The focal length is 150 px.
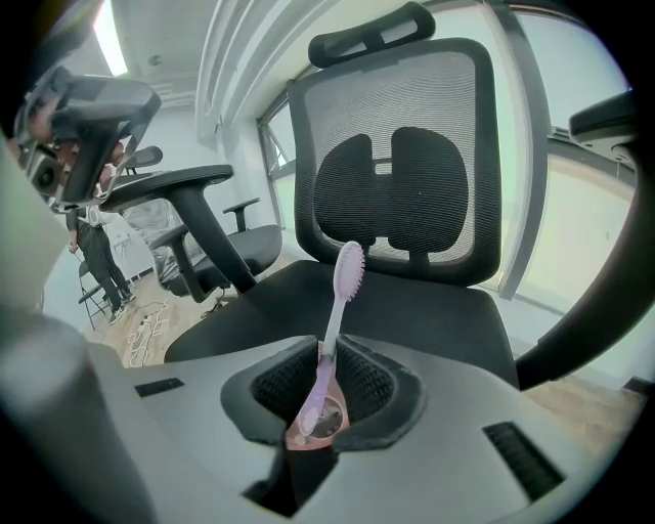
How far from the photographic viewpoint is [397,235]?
310mm

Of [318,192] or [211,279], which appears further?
[211,279]

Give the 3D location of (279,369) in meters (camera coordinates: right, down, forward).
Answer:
(-0.024, 0.057, 0.068)

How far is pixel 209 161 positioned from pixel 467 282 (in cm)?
350.1

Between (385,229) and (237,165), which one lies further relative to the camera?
(237,165)

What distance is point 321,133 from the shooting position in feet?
1.091

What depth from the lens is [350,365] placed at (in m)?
0.082

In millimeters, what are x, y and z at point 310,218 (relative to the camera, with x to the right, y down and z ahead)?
(-42, -108, 391)

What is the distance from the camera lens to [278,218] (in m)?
2.345

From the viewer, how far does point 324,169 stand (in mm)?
338

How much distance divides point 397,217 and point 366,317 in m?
0.205

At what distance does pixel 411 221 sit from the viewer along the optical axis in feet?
0.911

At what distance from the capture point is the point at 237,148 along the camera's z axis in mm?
1819

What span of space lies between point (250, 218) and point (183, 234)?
2.351 meters

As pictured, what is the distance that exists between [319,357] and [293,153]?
1.939m

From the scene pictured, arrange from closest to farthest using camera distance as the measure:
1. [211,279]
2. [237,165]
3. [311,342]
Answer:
1. [311,342]
2. [211,279]
3. [237,165]

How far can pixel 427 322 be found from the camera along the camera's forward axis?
22.2cm
